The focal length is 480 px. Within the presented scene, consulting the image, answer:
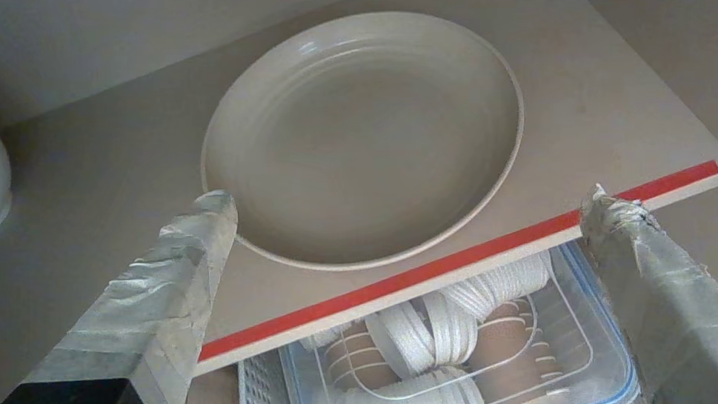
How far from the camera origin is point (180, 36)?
398 millimetres

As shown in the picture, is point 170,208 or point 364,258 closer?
point 364,258

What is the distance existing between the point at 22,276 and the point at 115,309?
12.23 inches

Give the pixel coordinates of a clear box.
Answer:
(462, 376)

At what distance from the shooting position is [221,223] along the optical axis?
4.43 inches

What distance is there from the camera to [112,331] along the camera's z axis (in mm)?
78

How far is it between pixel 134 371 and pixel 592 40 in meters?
0.343

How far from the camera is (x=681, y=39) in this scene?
0.265 metres

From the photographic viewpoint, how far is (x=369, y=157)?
1.025ft

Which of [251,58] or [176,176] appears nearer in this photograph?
[176,176]

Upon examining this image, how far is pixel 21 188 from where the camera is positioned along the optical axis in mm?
378

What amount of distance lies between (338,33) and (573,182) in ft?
0.653

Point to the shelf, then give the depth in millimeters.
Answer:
(640, 131), 275 millimeters

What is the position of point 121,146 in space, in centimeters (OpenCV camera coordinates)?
(-18.2, -4.2, 37.4)

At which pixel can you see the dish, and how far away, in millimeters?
[361,134], 326 millimeters

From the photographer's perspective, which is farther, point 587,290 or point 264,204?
point 587,290

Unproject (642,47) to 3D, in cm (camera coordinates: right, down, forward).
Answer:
(17.9, -9.8, 29.8)

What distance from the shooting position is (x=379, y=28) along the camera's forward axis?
1.157 ft

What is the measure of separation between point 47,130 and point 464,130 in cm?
34.3

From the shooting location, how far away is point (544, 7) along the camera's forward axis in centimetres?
35.1
